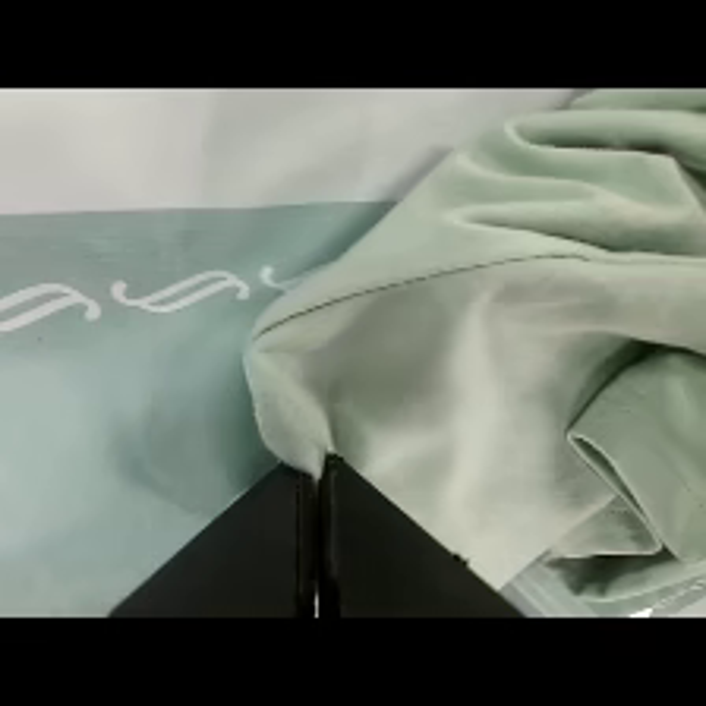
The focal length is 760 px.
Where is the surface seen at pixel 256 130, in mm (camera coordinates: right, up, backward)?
(-15, 49, -158)

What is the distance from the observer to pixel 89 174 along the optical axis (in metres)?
0.14

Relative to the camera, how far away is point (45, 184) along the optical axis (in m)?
0.14

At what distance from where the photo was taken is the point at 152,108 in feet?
0.48

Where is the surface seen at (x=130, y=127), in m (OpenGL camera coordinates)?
(-0.038, 0.045, -0.145)

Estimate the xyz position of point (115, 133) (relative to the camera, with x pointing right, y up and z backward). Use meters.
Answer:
(-0.041, 0.044, -0.144)

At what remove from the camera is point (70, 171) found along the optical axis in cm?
14.3

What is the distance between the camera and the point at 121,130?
0.14 m

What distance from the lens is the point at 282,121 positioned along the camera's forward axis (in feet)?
0.53

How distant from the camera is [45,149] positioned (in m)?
0.14

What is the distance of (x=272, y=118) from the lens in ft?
0.52

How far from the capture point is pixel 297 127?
16.2cm
